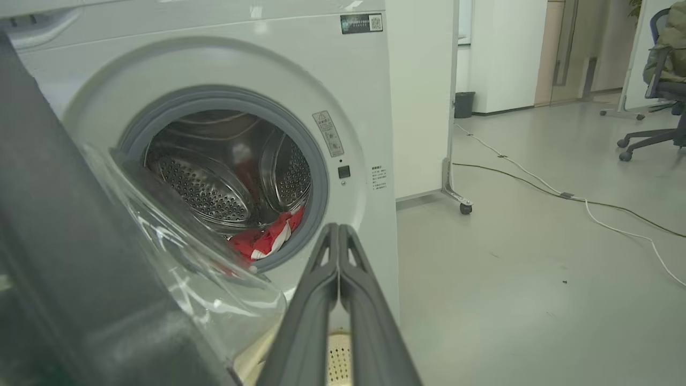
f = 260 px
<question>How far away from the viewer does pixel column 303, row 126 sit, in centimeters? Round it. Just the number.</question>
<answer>40</answer>
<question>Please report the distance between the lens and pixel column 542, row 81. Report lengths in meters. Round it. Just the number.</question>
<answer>2.84</answer>
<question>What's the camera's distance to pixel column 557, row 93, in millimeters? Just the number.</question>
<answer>2954</answer>
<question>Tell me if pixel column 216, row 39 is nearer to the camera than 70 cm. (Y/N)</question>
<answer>Y</answer>
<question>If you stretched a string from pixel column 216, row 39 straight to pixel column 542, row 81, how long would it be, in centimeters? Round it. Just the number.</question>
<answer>364</answer>
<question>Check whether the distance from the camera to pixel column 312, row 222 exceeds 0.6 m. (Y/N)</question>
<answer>N</answer>
